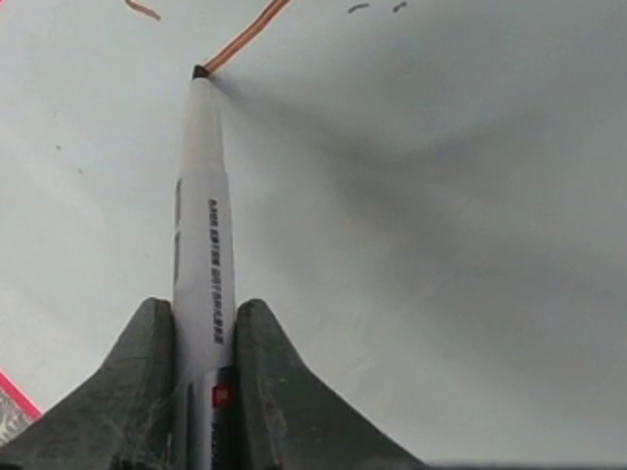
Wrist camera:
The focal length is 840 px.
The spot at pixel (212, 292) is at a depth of 5.1 inches.
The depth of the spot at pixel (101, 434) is 3.3 inches.
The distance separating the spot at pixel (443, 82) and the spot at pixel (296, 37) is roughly 1.1 inches.
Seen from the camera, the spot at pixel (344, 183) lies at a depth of 6.8 inches.
